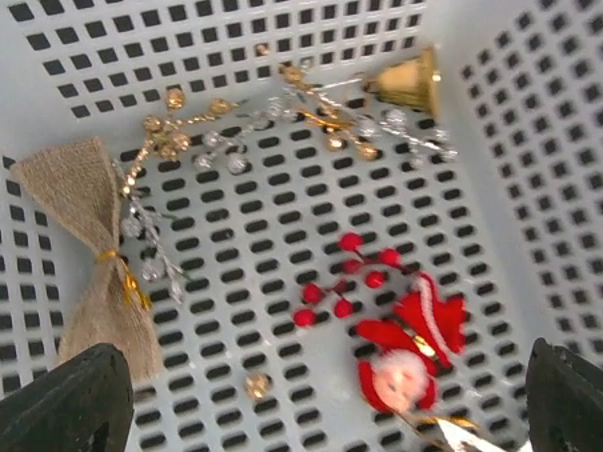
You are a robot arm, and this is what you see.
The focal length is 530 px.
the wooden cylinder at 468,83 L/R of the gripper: wooden cylinder not found
gold bell in frame: yep
the basket at 594,163 horizontal side vs hand: right
end effector approach distance the burlap bow: 9.5 cm
